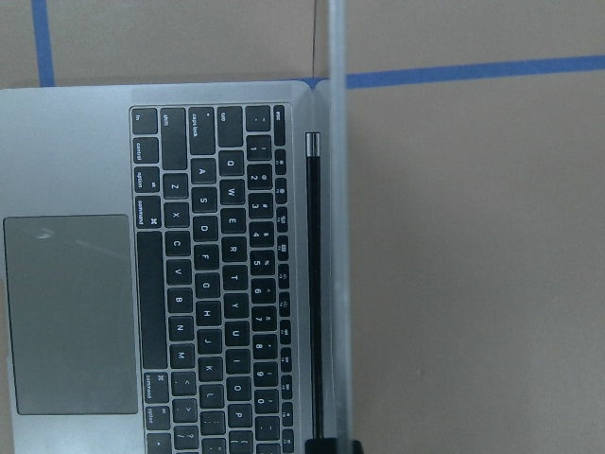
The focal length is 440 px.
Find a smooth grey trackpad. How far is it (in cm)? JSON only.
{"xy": [68, 262], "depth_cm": 29.3}
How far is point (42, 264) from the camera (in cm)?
29.3
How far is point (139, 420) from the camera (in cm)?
29.9
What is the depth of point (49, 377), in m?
0.299
